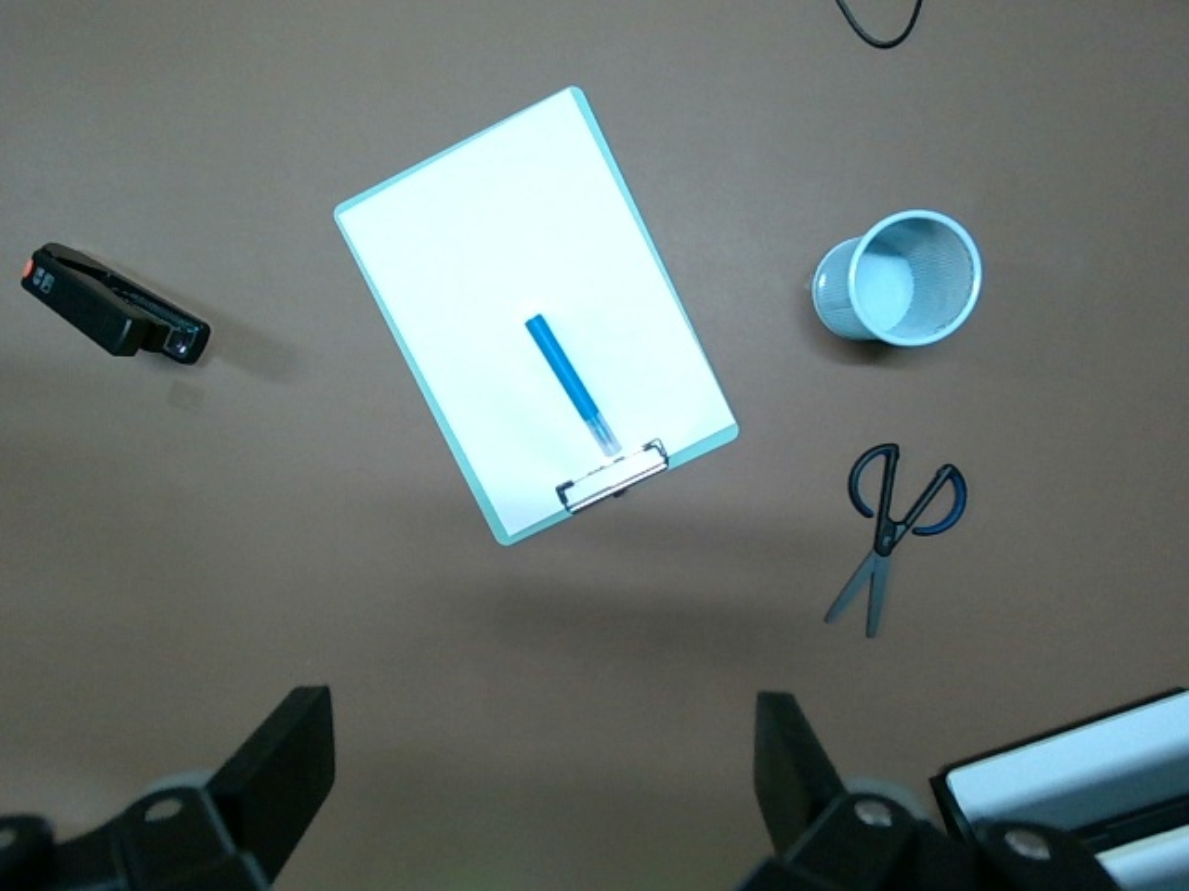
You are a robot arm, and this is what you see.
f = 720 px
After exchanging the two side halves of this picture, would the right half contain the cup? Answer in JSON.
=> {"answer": "no"}
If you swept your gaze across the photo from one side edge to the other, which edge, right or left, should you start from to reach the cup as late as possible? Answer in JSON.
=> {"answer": "left"}
